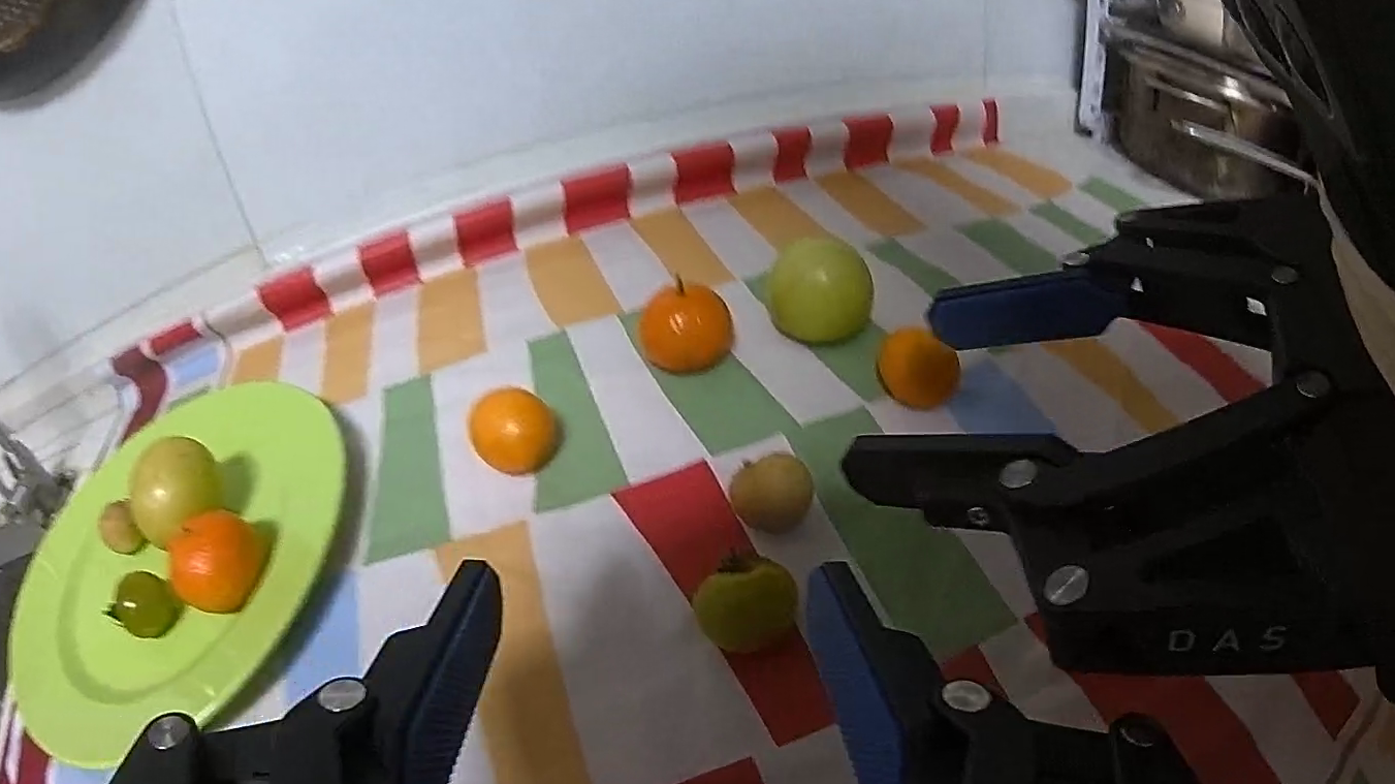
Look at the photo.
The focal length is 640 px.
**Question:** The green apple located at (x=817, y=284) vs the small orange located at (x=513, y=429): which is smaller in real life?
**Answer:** The small orange.

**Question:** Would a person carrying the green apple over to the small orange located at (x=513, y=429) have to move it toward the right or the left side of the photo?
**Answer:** Left.

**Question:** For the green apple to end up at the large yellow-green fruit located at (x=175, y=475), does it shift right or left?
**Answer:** Left.

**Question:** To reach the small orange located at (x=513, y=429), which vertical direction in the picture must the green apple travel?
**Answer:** Down.

